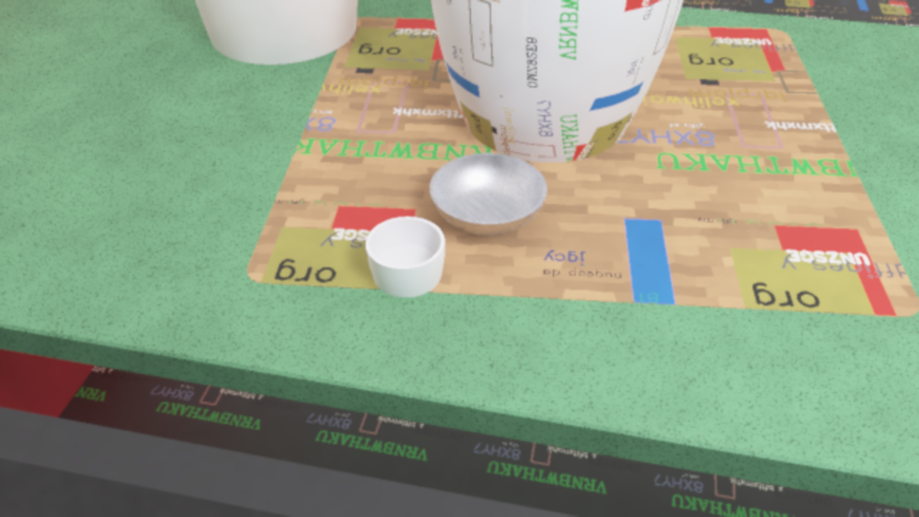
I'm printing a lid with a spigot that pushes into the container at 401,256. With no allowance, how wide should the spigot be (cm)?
about 5 cm
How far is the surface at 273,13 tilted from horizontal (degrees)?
about 85°
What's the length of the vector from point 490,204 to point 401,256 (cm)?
about 10 cm
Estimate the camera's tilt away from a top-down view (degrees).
about 48°
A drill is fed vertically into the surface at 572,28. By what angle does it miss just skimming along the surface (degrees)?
about 5°
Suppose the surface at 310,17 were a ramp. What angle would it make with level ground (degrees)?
about 84°
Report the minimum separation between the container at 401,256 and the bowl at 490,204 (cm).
about 2 cm
